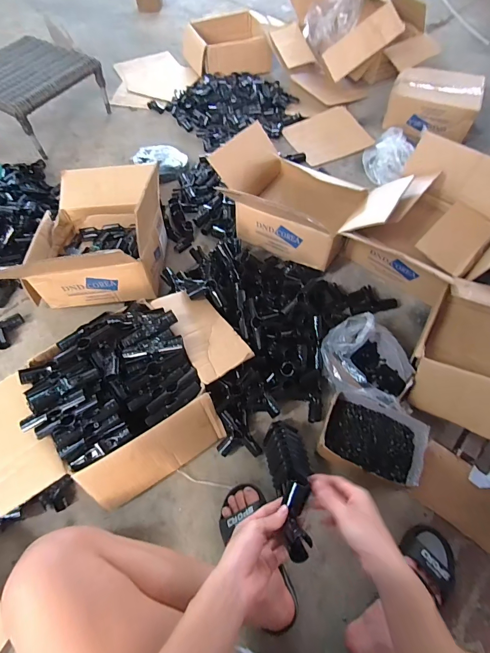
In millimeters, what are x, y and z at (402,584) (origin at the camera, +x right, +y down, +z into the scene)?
(192, 314, 420)

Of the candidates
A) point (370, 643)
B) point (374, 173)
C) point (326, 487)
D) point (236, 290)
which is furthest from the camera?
point (374, 173)

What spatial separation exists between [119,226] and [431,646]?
119.3cm

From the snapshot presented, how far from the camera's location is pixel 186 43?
1677 mm

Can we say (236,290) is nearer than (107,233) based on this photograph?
Yes

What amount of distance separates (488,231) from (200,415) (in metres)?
0.98

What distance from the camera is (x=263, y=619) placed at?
0.57m

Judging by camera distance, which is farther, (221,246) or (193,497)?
(221,246)

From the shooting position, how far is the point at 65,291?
0.93m

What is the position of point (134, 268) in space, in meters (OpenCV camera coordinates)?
(-0.288, -0.150, 0.897)

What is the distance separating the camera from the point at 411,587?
41.5 centimetres

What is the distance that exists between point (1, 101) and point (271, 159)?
1.01m

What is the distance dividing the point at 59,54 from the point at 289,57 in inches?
41.35

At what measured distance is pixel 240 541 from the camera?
0.47 meters

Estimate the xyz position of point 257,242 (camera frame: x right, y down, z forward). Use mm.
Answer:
(40, -266, 1091)

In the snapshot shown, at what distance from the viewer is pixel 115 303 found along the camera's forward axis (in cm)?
99.6

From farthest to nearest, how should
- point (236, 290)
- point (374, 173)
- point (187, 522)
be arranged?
1. point (374, 173)
2. point (236, 290)
3. point (187, 522)

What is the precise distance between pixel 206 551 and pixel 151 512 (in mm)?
145

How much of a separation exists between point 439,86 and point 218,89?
37.49 inches

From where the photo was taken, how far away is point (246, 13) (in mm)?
1822

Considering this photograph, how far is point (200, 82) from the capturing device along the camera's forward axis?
5.256 ft

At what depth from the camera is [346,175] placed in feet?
4.31

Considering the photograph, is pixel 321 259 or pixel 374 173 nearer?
pixel 321 259
